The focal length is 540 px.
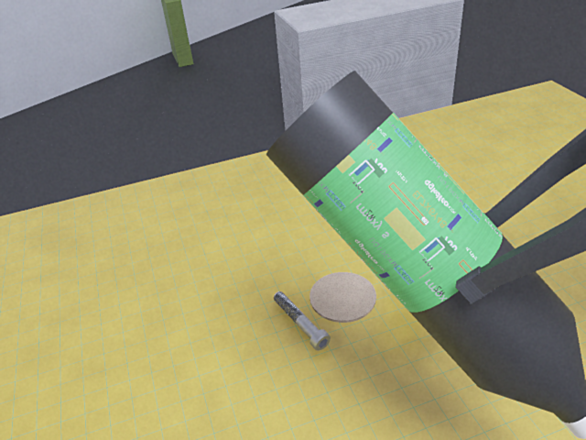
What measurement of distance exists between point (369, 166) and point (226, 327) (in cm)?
41.5

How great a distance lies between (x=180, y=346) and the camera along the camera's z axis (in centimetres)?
68.3

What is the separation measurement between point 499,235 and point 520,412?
30.0 cm

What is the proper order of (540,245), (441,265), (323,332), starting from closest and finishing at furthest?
(540,245) < (441,265) < (323,332)

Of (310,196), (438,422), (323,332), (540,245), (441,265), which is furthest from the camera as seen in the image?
(323,332)

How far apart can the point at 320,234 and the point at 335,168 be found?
48.5cm

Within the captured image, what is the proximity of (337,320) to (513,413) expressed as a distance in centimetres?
22.7

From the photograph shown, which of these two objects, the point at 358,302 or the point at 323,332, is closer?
the point at 323,332

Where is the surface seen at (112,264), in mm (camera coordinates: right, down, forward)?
(-273, 67, 817)

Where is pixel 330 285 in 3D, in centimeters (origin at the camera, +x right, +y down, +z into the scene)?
(5.1, 9.0, 74.2)

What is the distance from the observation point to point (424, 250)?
13.98 inches

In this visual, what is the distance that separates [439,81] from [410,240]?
185.0 centimetres

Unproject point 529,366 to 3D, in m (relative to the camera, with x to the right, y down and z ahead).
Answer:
(0.157, 0.097, 0.359)

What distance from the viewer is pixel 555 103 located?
110.9cm

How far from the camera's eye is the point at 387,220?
0.355 m

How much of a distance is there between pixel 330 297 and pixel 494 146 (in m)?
0.485

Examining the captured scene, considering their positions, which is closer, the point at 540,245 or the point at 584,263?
the point at 540,245

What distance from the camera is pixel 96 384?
0.647m

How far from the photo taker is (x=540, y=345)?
0.358 m

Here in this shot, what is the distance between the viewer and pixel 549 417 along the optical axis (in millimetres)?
572

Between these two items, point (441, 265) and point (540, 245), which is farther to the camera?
point (441, 265)

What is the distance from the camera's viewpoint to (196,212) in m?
0.905

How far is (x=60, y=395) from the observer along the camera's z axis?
63.9cm
